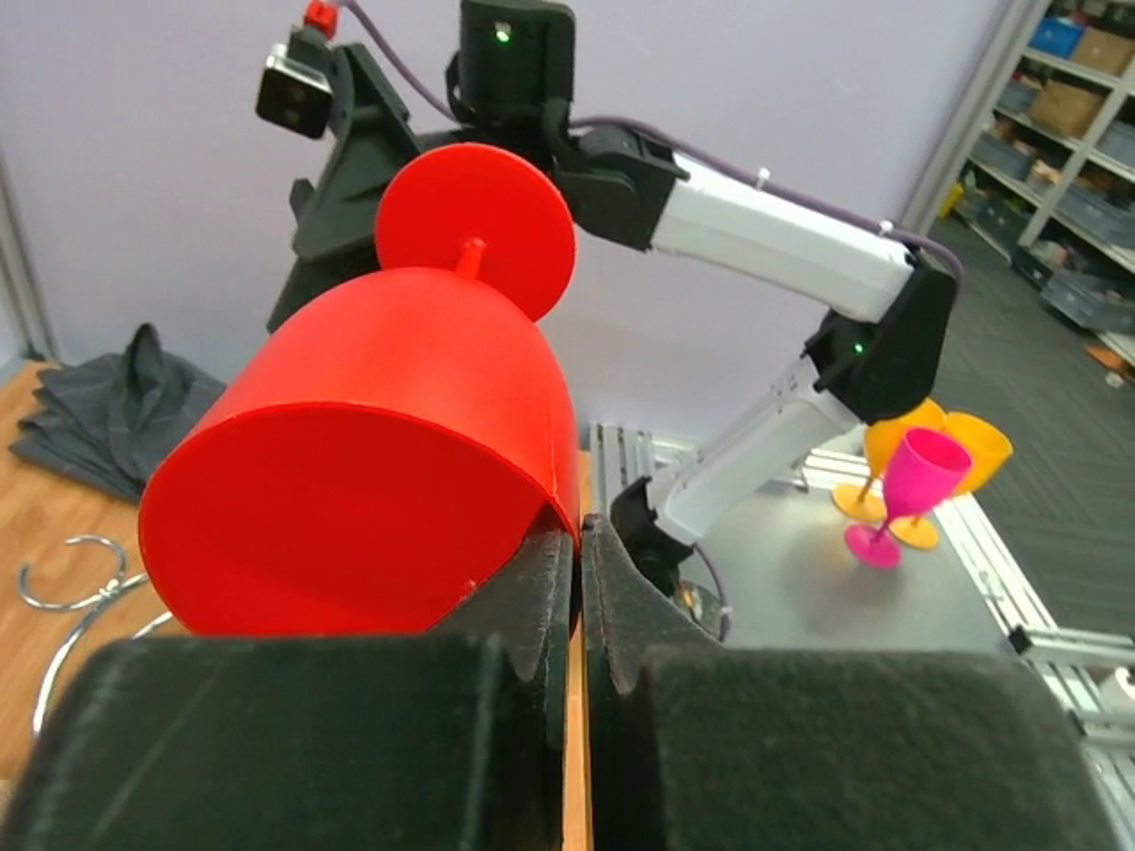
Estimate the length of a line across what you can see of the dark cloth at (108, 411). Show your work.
True span ≈ 16.8 cm
Edge pixels: (61, 473), (161, 344)
Span in the image = sqrt((161 - 61)^2 + (473 - 344)^2) = 163 px
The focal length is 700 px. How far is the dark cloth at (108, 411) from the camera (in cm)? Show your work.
Distance = focal length * true span / span in the image = 700 * 16.8 / 163 = 72.1 cm
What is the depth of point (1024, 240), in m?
4.700
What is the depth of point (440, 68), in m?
0.702
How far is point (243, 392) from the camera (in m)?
0.114
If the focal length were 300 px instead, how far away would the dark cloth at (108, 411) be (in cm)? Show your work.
Distance = focal length * true span / span in the image = 300 * 16.8 / 163 = 30.9 cm
